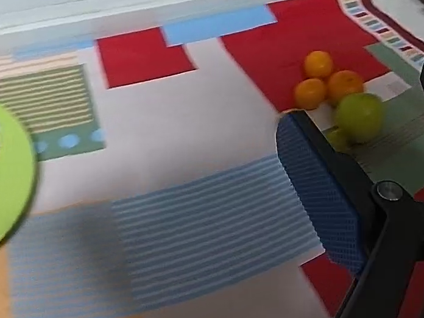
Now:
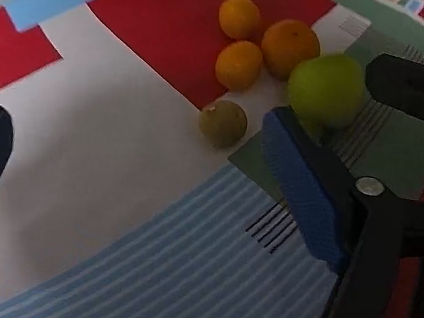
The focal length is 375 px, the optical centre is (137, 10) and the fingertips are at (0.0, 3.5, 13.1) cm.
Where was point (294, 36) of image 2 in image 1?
[349, 81]
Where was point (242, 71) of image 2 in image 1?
[311, 97]
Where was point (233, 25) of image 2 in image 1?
[312, 68]
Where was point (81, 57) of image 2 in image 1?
[209, 70]
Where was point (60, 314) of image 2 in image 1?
[164, 208]
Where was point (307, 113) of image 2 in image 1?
[342, 129]
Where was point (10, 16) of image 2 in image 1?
[164, 34]
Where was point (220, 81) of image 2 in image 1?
[296, 100]
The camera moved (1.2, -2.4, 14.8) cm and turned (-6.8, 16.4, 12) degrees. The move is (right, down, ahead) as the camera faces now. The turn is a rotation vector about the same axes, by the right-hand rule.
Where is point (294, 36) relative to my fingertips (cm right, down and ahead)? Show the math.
In image 1: (349, 81)
Lens distortion: too large to triangulate
Estimated depth ≈ 23.6 cm
Right of the camera ≈ 10.6 cm
Down from the camera ≈ 1.7 cm
Offset = (right, down, depth) − fingertips = (10.6, 1.7, 23.6) − (0.0, 3.5, 13.1) = (10.6, -1.8, 10.5) cm
Between the fingers? no
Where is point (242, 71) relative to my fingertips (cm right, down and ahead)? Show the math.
In image 1: (311, 97)
Lens distortion: too large to triangulate
Estimated depth ≈ 23.4 cm
Right of the camera ≈ 6.8 cm
Down from the camera ≈ 3.9 cm
Offset = (right, down, depth) − fingertips = (6.8, 3.9, 23.4) − (0.0, 3.5, 13.1) = (6.8, 0.4, 10.3) cm
Between the fingers? no
